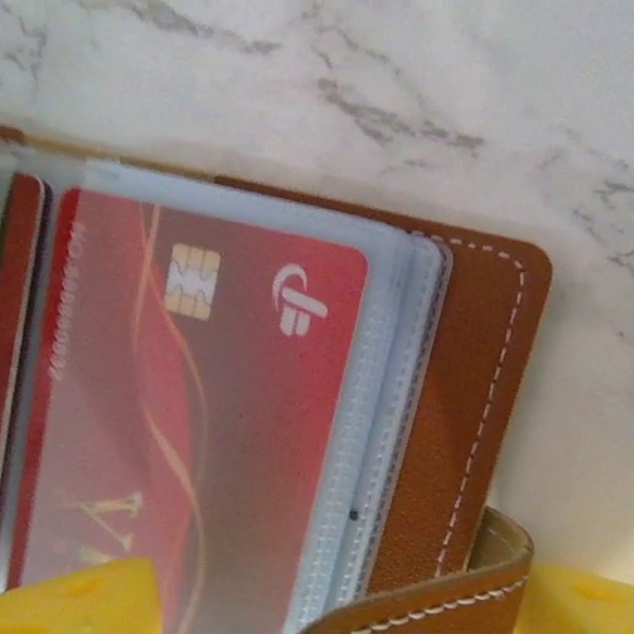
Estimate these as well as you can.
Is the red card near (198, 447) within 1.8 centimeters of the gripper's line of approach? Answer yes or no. no
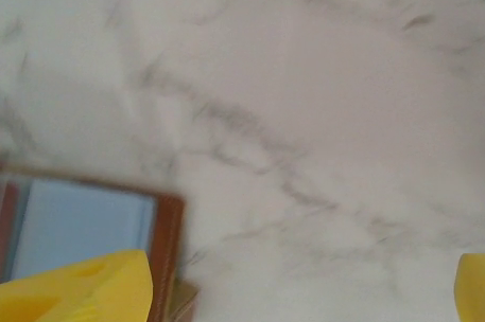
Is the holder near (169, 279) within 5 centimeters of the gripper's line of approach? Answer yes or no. no
